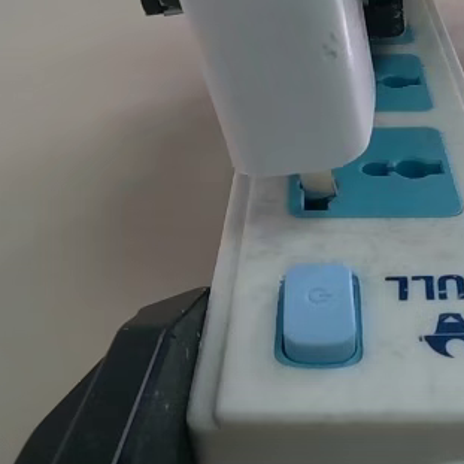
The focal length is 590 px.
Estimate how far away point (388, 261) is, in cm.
10.0
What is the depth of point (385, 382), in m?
0.083
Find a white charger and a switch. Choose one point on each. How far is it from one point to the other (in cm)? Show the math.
White charger: pixel (275, 39), depth ≈ 8.3 cm
Switch: pixel (320, 317), depth ≈ 8.7 cm
Gap in the image plane ≈ 4.0 cm
Depth gap = 8.7 - 8.3 = 0.4 cm
Distance = sqrt(gap in the image plane^2 + depth gap^2) = sqrt(4.0^2 + 0.4^2) = 4.0 cm
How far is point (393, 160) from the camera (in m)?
0.123
